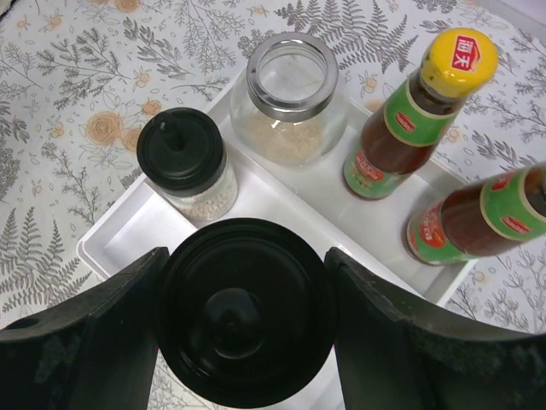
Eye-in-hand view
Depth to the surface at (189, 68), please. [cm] Around 40.0 centimetres.
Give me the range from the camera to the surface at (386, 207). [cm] About 36.1 centimetres from the camera.
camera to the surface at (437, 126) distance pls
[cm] 22.0 centimetres or so.
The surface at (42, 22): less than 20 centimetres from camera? no
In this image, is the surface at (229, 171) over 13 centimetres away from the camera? yes
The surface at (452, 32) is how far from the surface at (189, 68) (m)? About 0.286 metres, straight-line.
